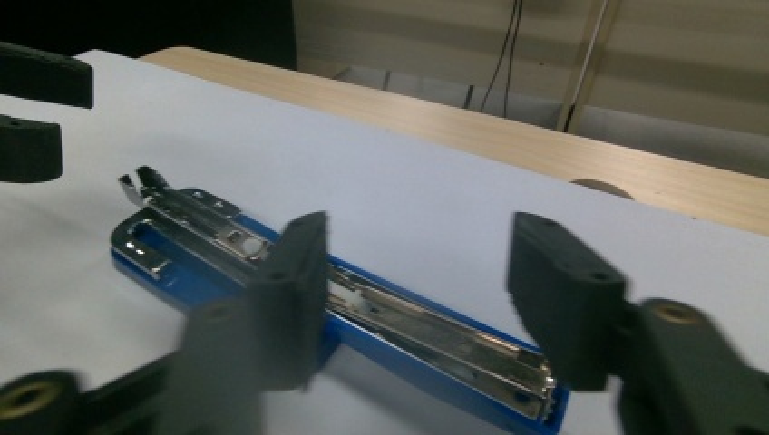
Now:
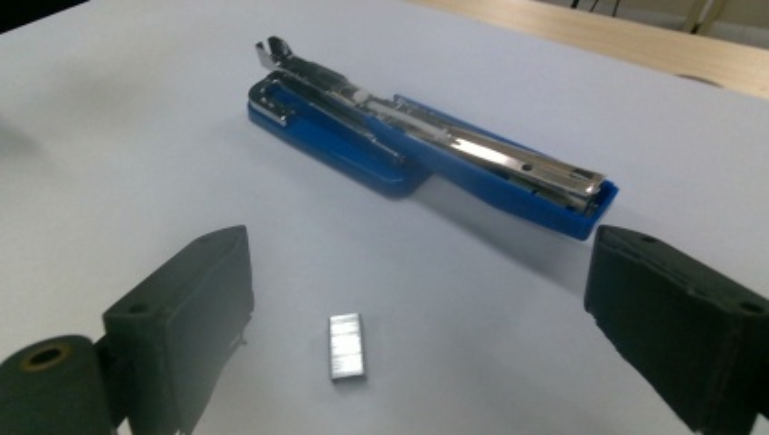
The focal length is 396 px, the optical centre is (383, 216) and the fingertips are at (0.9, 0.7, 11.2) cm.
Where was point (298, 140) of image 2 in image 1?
[175, 298]
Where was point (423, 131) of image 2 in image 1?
[331, 295]
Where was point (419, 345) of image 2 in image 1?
out of view
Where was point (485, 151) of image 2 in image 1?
[408, 324]
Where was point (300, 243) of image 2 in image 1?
out of view
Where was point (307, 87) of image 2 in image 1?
[187, 233]
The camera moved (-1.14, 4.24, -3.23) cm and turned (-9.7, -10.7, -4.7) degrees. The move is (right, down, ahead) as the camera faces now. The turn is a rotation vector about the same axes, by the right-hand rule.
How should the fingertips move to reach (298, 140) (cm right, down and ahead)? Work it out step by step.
Same point in image 1: (175, 298)
Lens distortion: small
With the camera's turn undone = (175, 298) rotated by (9.7, 10.7, 4.7) degrees = (262, 213)
Shift in y = 213 − 140 = 73 px
Pixels from centre = 213 − 216 = -3 px
Depth = (focal length × move down − pixels from centre × move ahead) / shift = (396 × 4.24 − (-3) × (-3.23)) / 73 = (1679.04 − 9.69) / 73 = 1669.35 / 73 = 22.9 cm
Right of the camera = (x − centre x) × depth / focal length = (298 − 383) × 22.9 / 396 = -4.9 cm
Down from the camera = (y − centre y) × depth / focal length = (140 − 216) × 22.9 / 396 = -4.4 cm
From the fingertips = (right, down, depth) − fingertips = (-4.9, -4.4, 22.9) − (0.9, 0.7, 11.2) = (-5.8, -5.1, 11.7) cm
Between the fingers? no
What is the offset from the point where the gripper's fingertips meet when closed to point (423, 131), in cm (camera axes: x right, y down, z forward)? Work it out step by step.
Same point in image 1: (331, 295)
Lens distortion: small
With the camera's turn undone = (331, 295) rotated by (9.7, 10.7, 4.7) degrees = (402, 225)
Shift in y = 225 − 131 = 94 px
Pixels from centre = 225 − 216 = 9 px
Depth = (focal length × move down − pixels from centre × move ahead) / shift = (396 × 4.24 − 9 × (-3.23)) / 94 = (1679.04 − (-29.07)) / 94 = 1708.11 / 94 = 18.2 cm
Right of the camera = (x − centre x) × depth / focal length = (423 − 383) × 18.2 / 396 = 1.8 cm
Down from the camera = (y − centre y) × depth / focal length = (131 − 216) × 18.2 / 396 = -3.9 cm
From the fingertips = (right, down, depth) − fingertips = (1.8, -3.9, 18.2) − (0.9, 0.7, 11.2) = (0.9, -4.6, 7.0) cm
Between the fingers? no
